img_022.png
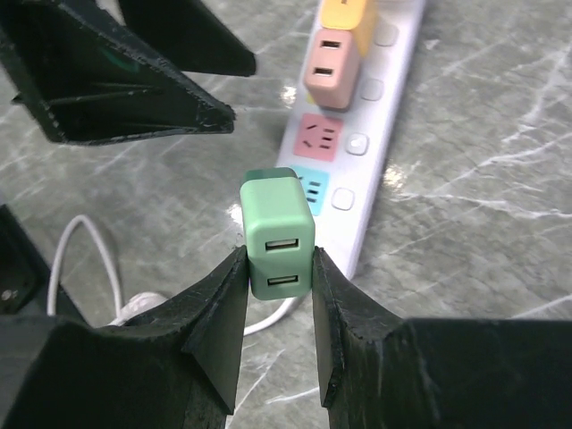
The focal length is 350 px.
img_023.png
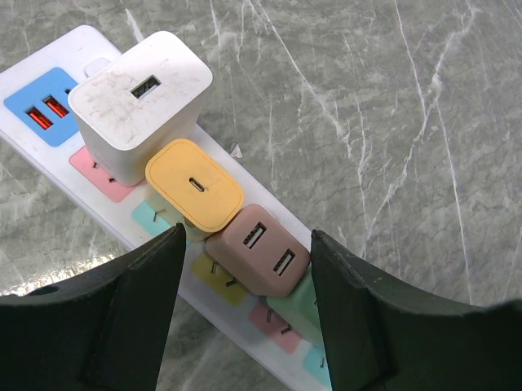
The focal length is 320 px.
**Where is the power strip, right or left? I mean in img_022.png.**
Right.

